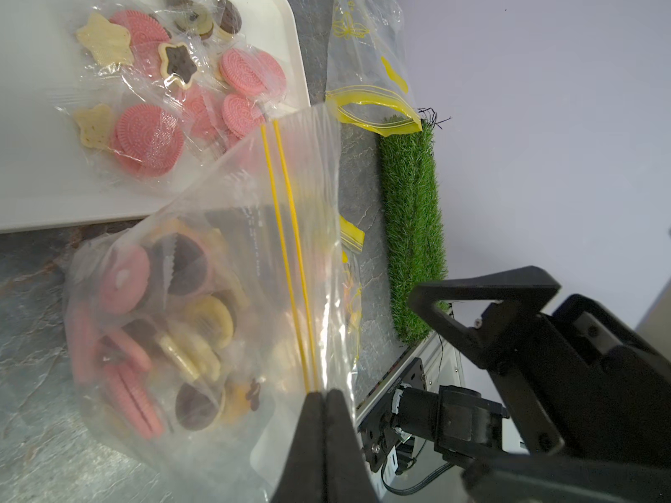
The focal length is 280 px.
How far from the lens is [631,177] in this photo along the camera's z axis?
19.63 inches

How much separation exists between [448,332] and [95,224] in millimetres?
232

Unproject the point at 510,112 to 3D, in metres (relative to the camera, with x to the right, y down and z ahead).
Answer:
(0.333, -0.250, 0.565)

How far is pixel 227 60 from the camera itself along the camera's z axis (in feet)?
0.82

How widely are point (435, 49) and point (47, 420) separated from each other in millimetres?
768

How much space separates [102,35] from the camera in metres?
0.18

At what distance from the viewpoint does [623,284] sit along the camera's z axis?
533mm

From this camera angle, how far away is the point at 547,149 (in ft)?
1.80

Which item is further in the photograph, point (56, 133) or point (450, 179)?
point (450, 179)

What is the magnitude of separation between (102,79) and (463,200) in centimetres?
63.7

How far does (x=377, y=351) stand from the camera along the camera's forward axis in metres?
0.44

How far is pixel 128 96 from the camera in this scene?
0.20 m

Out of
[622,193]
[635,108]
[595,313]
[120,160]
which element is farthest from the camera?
[622,193]

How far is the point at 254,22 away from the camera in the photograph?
298mm

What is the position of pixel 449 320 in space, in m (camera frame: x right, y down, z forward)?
(0.058, 0.033, 0.150)

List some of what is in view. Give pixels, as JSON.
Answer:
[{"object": "ziploc bag", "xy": [260, 208]}, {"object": "cookies", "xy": [130, 279]}]

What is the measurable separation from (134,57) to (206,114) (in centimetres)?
5.8

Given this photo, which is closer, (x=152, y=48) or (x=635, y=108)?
(x=152, y=48)
